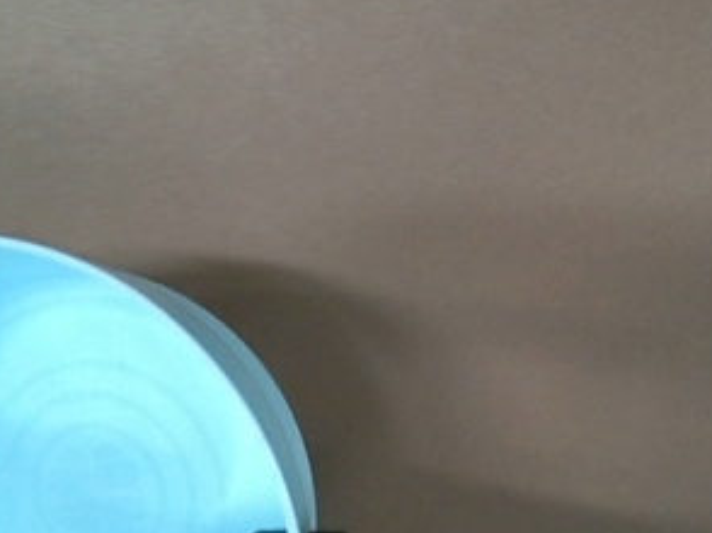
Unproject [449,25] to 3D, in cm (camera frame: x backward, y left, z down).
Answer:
(-19.8, -2.0, -5.1)

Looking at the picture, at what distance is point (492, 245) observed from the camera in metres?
0.20

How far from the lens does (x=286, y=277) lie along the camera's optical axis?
0.688 feet

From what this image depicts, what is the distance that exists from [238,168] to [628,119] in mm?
85

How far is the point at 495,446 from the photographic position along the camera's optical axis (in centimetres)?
20.8

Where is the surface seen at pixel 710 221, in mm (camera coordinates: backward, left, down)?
(-195, -75, -9)

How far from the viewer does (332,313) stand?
0.21 metres

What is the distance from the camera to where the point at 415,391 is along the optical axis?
20.9 centimetres

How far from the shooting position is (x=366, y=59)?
0.660 feet

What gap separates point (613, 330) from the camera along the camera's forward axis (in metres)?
0.20

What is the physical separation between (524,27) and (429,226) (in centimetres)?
4.6

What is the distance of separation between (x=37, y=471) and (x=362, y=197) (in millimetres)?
90

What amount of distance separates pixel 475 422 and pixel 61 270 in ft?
0.31

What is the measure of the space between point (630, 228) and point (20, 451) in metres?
0.14

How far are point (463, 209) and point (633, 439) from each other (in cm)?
6.2

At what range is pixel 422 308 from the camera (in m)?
0.21

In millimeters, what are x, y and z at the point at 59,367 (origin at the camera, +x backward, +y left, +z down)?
(-194, 61, 21)

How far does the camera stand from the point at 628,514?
0.21 m
